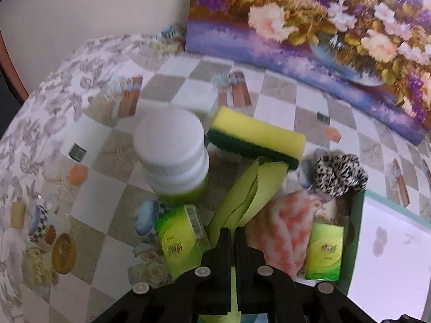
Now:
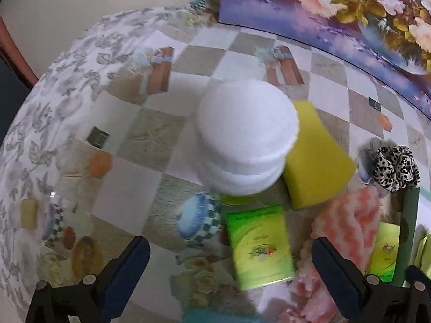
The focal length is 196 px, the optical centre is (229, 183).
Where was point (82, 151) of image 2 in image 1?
[64, 163]
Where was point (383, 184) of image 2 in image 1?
[323, 189]
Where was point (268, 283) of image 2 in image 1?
hidden
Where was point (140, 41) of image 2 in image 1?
[116, 69]
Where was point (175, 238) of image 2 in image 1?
[133, 235]
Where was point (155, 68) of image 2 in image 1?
[126, 95]
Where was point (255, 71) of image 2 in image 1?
[208, 96]
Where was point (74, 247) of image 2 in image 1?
[54, 242]
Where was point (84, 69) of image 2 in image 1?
[69, 91]
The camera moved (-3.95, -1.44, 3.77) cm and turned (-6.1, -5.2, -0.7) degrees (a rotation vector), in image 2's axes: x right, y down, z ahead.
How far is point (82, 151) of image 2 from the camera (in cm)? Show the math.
Same point in image 1: (64, 163)
Lens distortion: too large to triangulate
Estimated depth ≈ 17.1 cm
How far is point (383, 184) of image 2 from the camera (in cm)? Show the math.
Same point in image 1: (323, 189)
Lens distortion: too large to triangulate
Estimated depth ≈ 17.2 cm
